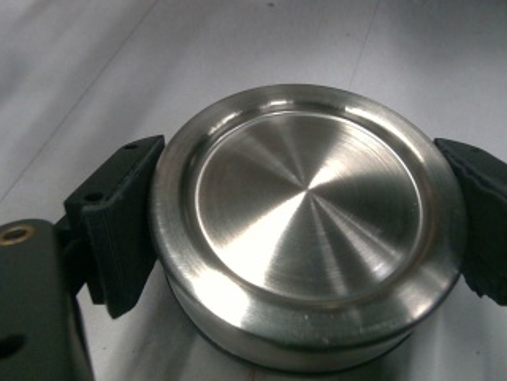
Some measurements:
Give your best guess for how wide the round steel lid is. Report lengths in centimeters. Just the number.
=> 6.9
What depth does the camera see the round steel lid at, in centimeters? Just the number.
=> 7.6
